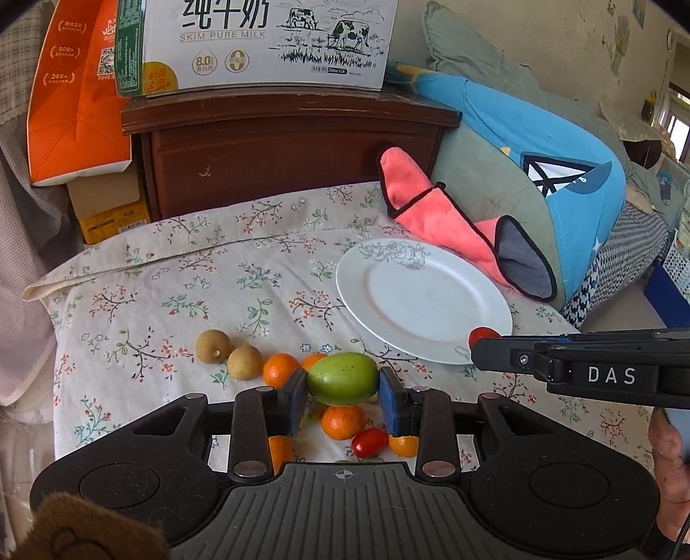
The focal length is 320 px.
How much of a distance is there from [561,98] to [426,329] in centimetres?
123.2

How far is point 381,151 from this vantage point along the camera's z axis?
0.439 metres

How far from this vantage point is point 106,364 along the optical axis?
224mm

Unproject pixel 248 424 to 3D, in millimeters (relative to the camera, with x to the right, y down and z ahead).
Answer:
(-26, 34, 80)

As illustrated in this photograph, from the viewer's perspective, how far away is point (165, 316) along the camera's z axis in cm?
27.4

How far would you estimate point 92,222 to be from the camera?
0.406 meters

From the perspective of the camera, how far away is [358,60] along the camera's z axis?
375 mm

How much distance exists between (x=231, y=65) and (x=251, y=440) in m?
0.414

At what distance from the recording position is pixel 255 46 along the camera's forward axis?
0.299 meters

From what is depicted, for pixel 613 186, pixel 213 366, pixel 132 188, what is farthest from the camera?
pixel 132 188

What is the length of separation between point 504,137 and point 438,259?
0.723 ft

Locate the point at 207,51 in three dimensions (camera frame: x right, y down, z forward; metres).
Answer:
(-0.166, -0.296, 0.276)

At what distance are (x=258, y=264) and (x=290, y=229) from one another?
8.2 centimetres

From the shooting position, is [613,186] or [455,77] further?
[455,77]

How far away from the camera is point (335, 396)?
14.1 cm

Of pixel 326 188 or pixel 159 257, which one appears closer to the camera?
pixel 159 257

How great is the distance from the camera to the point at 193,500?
4.7cm

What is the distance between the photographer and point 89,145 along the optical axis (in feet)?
0.966

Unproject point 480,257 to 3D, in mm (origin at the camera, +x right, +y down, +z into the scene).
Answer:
(192, -58, 428)

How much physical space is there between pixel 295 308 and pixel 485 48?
927 millimetres

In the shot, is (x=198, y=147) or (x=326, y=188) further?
(x=326, y=188)

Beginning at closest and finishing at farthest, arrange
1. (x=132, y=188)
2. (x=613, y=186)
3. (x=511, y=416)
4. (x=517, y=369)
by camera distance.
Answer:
1. (x=511, y=416)
2. (x=517, y=369)
3. (x=613, y=186)
4. (x=132, y=188)

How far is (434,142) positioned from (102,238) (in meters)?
0.598
